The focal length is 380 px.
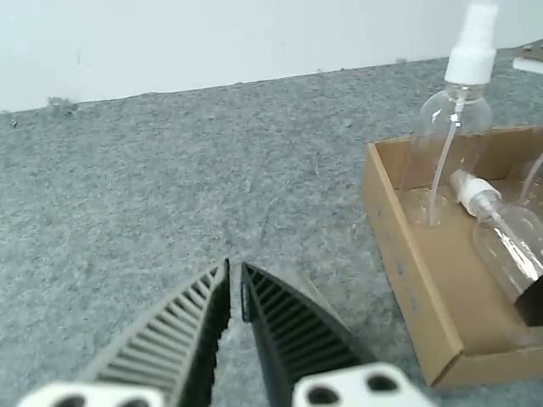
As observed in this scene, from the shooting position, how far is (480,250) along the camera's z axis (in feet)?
1.00

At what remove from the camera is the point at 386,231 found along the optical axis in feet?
0.97

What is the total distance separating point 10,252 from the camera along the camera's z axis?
36.2 cm

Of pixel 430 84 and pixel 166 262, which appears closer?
pixel 166 262

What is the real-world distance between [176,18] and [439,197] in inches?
15.97

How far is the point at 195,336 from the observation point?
0.304ft

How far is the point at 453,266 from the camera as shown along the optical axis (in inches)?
11.98

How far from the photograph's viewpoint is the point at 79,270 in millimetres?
341

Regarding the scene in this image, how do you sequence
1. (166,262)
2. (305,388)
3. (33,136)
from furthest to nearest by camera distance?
(33,136), (166,262), (305,388)

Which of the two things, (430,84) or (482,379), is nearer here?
(482,379)

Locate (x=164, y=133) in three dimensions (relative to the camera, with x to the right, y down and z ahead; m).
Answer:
(-0.133, -0.093, 0.477)

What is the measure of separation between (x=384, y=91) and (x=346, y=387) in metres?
0.48

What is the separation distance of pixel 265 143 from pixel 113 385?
0.39 m

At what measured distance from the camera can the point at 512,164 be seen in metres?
0.34

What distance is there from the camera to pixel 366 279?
1.022 feet

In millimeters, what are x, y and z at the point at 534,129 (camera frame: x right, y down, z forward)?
(219, -66, 319)

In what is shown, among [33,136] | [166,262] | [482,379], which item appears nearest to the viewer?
[482,379]

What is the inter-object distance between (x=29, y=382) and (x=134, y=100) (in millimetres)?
376

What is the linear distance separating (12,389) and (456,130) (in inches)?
14.56

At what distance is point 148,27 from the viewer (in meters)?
0.52

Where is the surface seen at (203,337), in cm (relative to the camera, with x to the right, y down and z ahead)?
(-1.7, 3.2, 9.4)

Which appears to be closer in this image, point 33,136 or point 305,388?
point 305,388

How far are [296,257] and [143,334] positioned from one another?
0.803ft
